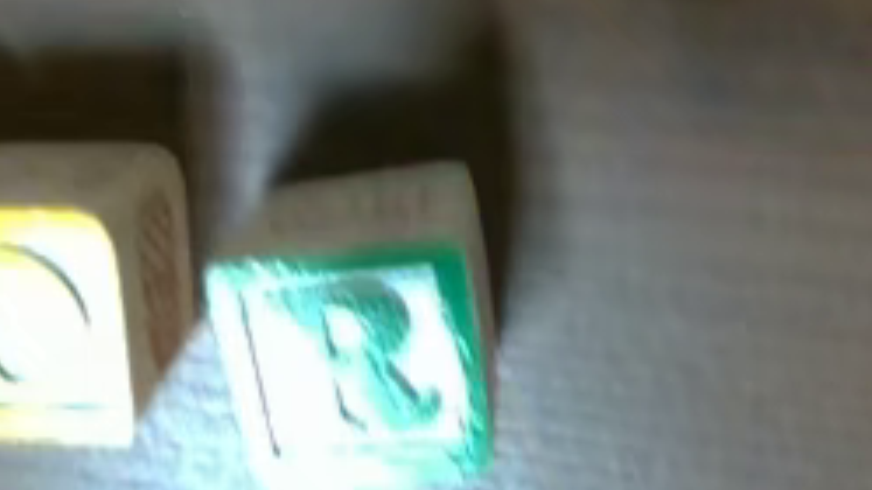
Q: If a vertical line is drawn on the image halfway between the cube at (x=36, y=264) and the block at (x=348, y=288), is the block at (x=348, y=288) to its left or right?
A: right
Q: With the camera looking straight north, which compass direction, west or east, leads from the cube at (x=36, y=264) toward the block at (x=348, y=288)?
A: east
